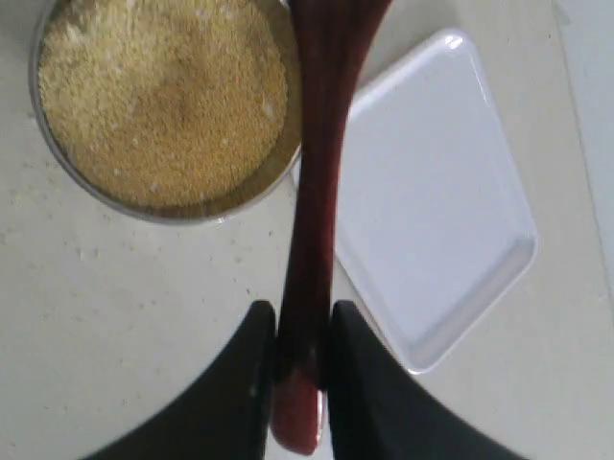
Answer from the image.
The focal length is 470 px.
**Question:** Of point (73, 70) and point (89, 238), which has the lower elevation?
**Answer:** Point (89, 238) is lower.

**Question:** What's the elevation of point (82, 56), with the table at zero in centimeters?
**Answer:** Its height is 4.6 cm.

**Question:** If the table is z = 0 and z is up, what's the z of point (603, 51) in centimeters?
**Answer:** Its height is 3.6 cm.

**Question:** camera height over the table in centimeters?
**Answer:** It's 29.3 cm up.

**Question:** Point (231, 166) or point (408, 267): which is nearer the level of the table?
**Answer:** Point (408, 267) is lower.

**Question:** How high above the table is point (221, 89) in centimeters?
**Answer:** Its height is 3.6 cm.

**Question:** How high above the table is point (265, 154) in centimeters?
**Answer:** It's 4.5 cm up.

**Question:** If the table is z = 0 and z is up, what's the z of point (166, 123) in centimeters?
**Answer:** It's 3.5 cm up.

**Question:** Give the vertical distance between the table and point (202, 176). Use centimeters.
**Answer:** Its height is 4.3 cm.

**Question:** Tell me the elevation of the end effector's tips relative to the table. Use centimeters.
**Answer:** I'd estimate 19.7 cm.

